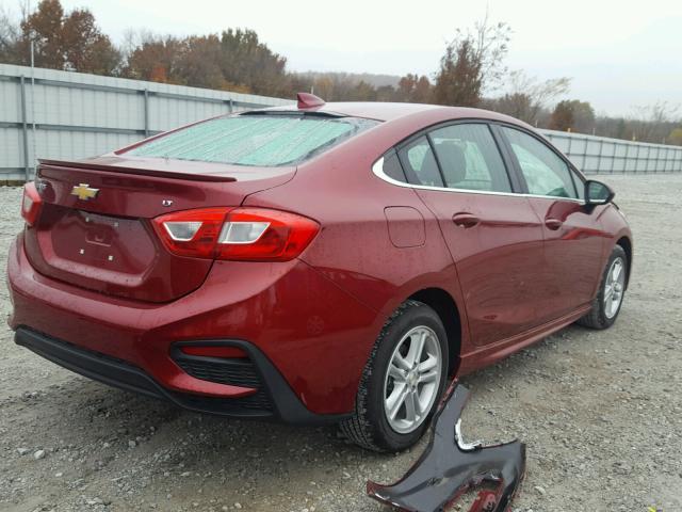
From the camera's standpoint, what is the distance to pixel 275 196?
2.27 m

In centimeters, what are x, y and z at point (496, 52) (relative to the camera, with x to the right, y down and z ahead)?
(606, -793, 2469)

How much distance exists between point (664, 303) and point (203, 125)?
4654 mm

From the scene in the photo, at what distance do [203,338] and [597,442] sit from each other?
6.62 ft

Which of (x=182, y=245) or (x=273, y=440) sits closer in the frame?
(x=182, y=245)

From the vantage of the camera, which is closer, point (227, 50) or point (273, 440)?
point (273, 440)

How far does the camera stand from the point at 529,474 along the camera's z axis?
108 inches

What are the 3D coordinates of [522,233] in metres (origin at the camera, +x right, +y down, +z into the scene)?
(0.99, -0.12, 3.44)

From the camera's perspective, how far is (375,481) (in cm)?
262

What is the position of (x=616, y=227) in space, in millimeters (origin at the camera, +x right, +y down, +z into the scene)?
(2079, -213, 4770)

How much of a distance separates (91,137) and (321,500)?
46.6 ft

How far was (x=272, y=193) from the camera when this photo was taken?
228 centimetres

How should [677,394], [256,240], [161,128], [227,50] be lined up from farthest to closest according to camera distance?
1. [227,50]
2. [161,128]
3. [677,394]
4. [256,240]

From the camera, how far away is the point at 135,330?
223 centimetres

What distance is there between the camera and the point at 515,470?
2602mm

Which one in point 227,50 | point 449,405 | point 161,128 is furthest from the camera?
point 227,50

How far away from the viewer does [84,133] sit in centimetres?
1473

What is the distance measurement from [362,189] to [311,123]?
66cm

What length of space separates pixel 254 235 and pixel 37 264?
43.1 inches

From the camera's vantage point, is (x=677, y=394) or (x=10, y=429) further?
(x=677, y=394)

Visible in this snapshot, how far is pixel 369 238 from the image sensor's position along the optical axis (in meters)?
2.48

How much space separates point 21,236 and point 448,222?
1952mm

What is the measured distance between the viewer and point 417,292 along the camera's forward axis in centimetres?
275
